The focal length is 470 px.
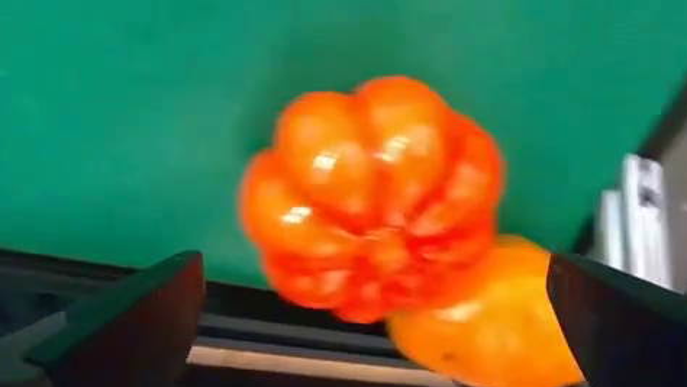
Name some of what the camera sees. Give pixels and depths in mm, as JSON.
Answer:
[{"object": "ribbed orange-red toy tomato", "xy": [371, 197], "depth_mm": 136}, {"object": "smooth orange fruit", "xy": [489, 328], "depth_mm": 180}]

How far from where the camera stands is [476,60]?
183mm

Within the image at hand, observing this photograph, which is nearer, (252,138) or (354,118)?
(354,118)

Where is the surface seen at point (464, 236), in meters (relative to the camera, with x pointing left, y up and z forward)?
(-0.040, -0.014, 0.156)

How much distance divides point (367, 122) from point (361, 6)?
53mm

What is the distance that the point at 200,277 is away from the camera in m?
0.106

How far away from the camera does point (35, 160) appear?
0.173m

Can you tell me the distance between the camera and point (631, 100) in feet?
0.673

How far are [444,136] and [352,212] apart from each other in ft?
0.114

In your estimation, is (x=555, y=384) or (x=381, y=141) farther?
(x=555, y=384)

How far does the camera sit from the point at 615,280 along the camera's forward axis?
8.9 centimetres

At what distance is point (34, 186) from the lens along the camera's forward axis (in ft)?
0.584

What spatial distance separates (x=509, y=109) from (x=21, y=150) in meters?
0.191

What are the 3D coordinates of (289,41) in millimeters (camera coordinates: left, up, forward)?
(19, 54, 166)

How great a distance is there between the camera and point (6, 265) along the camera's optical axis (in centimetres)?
18.2

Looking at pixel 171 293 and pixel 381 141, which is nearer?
pixel 171 293

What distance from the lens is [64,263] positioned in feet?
0.635

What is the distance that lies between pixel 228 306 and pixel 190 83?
10.3 centimetres
